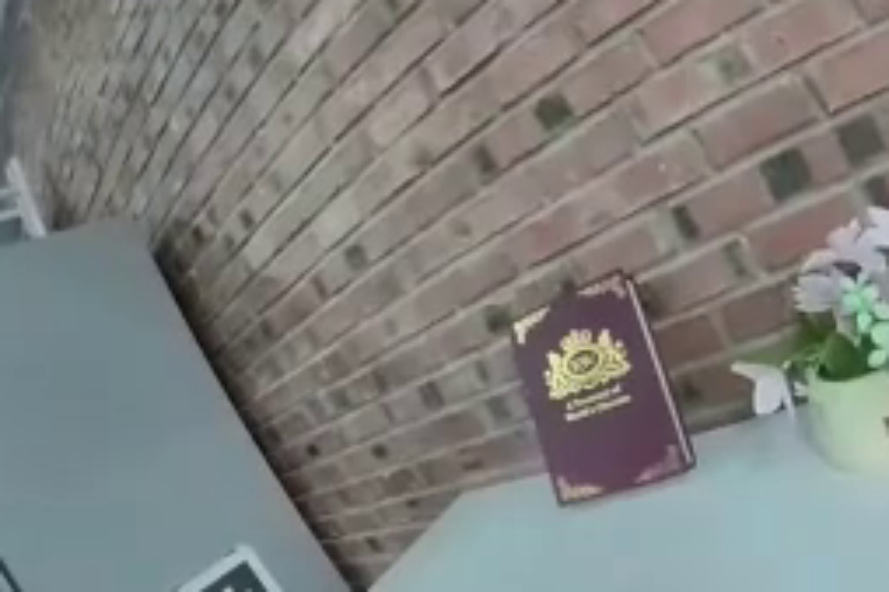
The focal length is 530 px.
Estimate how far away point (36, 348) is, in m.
0.708
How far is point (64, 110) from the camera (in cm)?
104.7
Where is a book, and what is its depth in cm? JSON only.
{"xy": [589, 366], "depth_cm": 55.9}
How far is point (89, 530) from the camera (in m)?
0.697
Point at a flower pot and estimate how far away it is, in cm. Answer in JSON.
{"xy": [876, 422], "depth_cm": 35.0}
